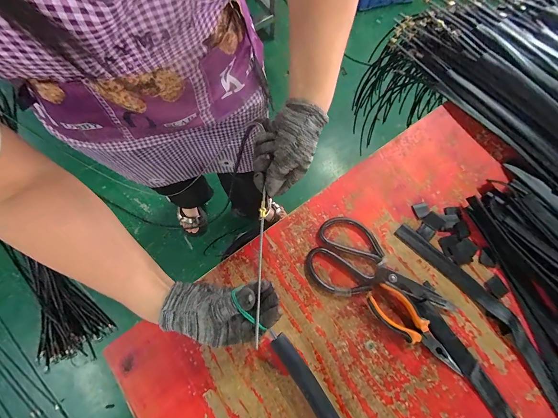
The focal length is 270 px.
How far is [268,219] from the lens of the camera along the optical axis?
115.9 centimetres

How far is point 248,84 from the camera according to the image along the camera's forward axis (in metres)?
0.510

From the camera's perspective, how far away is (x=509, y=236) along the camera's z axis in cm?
42.5

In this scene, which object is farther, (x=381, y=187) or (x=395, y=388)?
(x=381, y=187)

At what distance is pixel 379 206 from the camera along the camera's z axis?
45.6 centimetres

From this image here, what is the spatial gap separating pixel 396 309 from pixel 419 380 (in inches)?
3.85

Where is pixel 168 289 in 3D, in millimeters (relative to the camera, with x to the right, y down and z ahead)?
(-130, 94, 319)

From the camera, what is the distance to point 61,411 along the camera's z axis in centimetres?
98.6

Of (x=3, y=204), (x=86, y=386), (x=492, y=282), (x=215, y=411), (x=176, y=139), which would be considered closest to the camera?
(x=3, y=204)

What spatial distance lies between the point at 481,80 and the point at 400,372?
50.7 centimetres

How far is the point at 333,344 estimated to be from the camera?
39.6 centimetres

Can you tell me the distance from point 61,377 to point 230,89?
1.230 metres

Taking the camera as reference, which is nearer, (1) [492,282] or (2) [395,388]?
(2) [395,388]

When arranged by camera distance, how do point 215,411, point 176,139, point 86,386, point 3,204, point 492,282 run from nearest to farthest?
1. point 3,204
2. point 215,411
3. point 492,282
4. point 176,139
5. point 86,386

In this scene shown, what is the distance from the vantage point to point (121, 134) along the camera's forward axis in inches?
18.93

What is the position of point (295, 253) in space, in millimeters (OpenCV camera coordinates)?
(25, 70, 433)

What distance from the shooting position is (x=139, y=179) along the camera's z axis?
0.667 metres

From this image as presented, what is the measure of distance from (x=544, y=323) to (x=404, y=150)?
1.098 feet

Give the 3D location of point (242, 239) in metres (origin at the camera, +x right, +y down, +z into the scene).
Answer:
(-0.158, 0.135, 1.187)

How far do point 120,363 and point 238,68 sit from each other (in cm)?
49.9

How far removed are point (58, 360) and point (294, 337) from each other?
3.704ft

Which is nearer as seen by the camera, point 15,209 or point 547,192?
point 15,209

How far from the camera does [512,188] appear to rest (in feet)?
1.507
